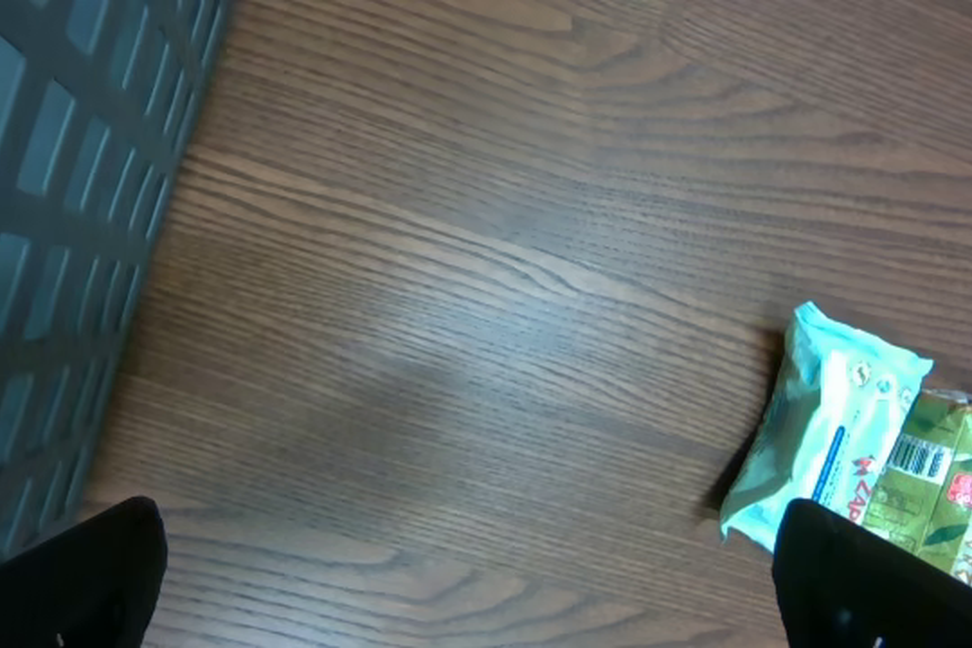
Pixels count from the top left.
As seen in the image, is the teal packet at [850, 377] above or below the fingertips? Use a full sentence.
The teal packet at [850, 377] appears above the fingertips in the image.

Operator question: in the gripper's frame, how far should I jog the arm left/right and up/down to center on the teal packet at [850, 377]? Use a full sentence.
The sideways and vertical offset from the gripper's axis to the teal packet at [850, 377] is 7.5 inches right and 2.9 inches down.

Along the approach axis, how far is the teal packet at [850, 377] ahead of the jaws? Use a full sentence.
In the pointing direction, the distance still to close between the jaws and the teal packet at [850, 377] is 6.8 inches.

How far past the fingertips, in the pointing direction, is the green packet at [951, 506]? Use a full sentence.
Along the tool axis, the green packet at [951, 506] sits beyond the tool tip by 6.0 inches.

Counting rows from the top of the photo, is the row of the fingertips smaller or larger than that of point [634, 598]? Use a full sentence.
The row number is smaller for the fingertips.

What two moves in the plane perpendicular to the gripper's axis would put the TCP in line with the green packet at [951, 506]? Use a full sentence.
To center the green packet at [951, 506] on the tool axis, the gripper moves 9.8 inches right and 5.4 inches down.

